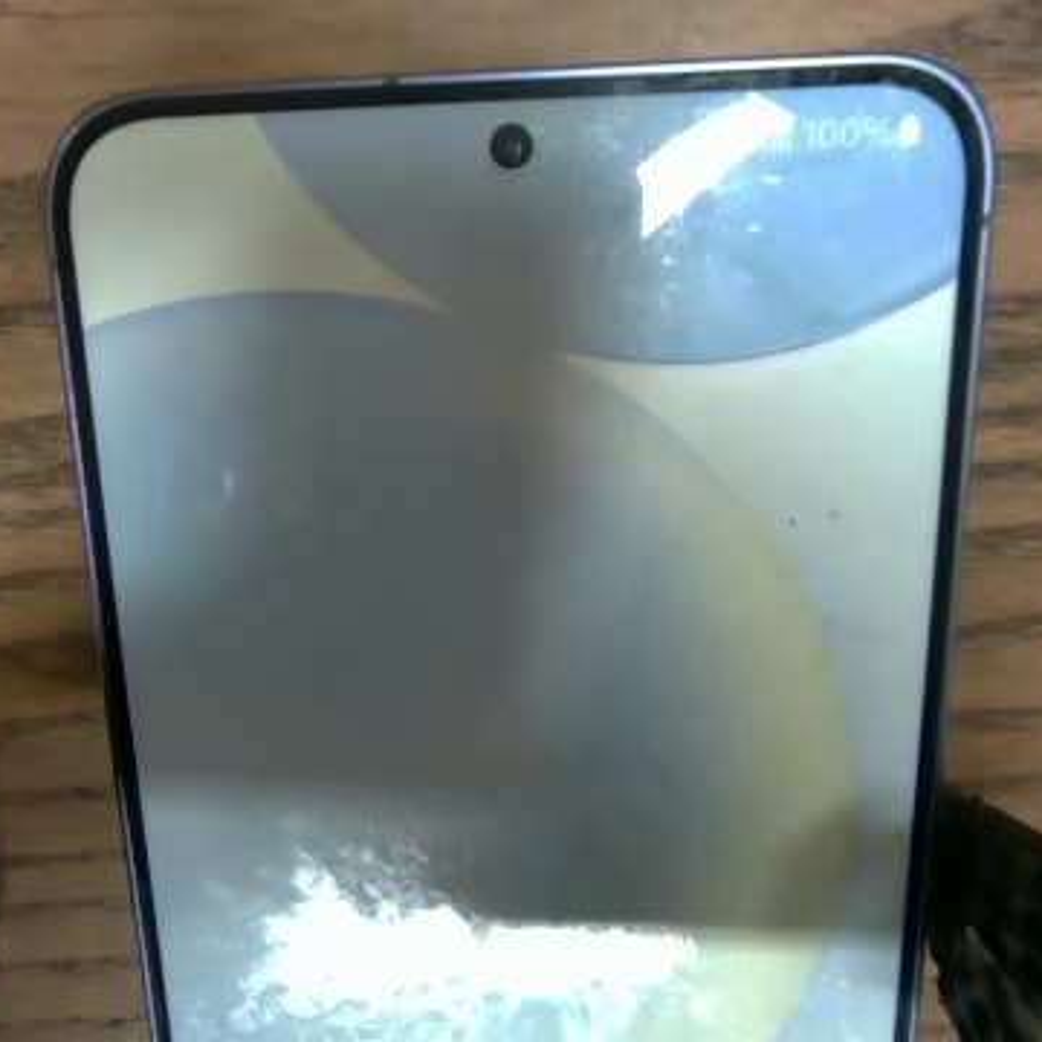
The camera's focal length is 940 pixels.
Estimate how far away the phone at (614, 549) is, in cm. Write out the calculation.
Actual size: about 8.1 cm
Opposite edges: (91, 549), (956, 549)
Size in the image = 956 - 91 = 865 px
Depth = focal length * actual size / size in the image = 940 * 8.1 / 865 = 8.8 cm
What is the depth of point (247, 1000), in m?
0.099
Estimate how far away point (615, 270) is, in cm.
8.1
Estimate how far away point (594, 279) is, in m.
0.081
